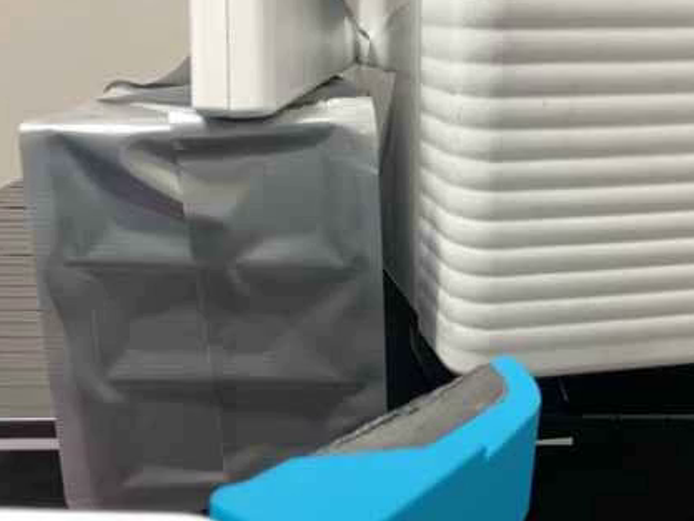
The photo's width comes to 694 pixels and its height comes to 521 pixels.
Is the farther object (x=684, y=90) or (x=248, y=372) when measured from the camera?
(x=248, y=372)

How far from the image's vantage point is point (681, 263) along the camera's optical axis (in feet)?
0.64

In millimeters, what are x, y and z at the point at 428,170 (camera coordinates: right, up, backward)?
(23, 26, -207)

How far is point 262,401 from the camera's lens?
21.9cm

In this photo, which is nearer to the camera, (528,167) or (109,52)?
(528,167)

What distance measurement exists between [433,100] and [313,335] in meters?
0.07

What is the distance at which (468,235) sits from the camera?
0.625 ft

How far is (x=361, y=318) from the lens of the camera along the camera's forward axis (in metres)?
0.21

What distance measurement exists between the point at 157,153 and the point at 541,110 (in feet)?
0.32

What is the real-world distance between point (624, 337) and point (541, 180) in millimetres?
54

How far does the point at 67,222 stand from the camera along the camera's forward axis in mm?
198

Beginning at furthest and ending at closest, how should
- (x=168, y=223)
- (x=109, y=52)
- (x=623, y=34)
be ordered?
1. (x=109, y=52)
2. (x=168, y=223)
3. (x=623, y=34)

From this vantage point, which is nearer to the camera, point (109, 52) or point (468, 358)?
point (468, 358)

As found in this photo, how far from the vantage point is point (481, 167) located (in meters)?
0.18

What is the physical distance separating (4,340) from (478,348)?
0.24 metres

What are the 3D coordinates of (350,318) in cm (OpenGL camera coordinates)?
(0.1, -1.7, -20.7)

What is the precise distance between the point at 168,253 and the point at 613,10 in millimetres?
128

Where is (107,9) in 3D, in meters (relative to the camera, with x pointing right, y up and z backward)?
(-0.267, 0.282, -0.861)

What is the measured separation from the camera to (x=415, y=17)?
21.0 centimetres

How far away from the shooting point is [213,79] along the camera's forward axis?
0.584ft

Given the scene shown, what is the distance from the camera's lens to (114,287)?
20.5 cm

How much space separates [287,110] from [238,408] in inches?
3.56

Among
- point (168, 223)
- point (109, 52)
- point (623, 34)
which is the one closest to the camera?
point (623, 34)
